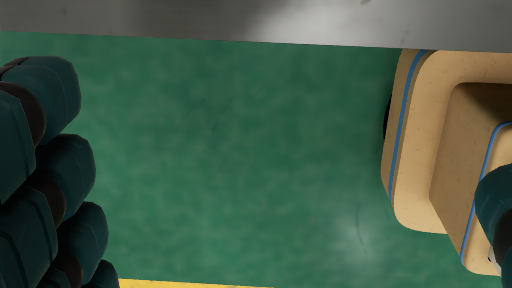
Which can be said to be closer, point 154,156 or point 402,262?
point 154,156

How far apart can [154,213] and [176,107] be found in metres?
0.376

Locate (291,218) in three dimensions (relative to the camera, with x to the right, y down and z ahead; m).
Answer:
(0.112, 0.236, 1.494)

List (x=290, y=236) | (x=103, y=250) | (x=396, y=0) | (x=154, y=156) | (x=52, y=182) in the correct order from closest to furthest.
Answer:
(x=52, y=182), (x=103, y=250), (x=396, y=0), (x=154, y=156), (x=290, y=236)

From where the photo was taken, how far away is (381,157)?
1.388 m

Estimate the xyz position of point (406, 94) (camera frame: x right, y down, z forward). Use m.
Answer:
(0.365, -0.120, 1.144)

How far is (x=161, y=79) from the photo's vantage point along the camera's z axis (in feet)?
4.328

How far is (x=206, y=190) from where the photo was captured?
1465 mm

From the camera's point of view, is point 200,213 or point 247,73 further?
point 200,213

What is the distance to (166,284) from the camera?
163.3cm

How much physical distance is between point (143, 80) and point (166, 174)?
302 mm

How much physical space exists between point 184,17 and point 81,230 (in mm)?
325

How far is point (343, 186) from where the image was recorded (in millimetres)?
1436

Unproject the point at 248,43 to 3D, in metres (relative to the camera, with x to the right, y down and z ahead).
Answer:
(-0.020, -0.269, 1.265)

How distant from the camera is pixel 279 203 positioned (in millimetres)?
1472

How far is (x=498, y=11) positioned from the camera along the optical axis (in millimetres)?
436

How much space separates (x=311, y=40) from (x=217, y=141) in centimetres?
95.6

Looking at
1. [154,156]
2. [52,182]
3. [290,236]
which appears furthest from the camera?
[290,236]

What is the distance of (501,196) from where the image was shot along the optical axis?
152mm

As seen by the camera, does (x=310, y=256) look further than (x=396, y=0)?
Yes

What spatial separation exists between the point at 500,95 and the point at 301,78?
501 millimetres

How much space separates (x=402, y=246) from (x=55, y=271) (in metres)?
1.502

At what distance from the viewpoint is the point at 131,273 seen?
1620 mm
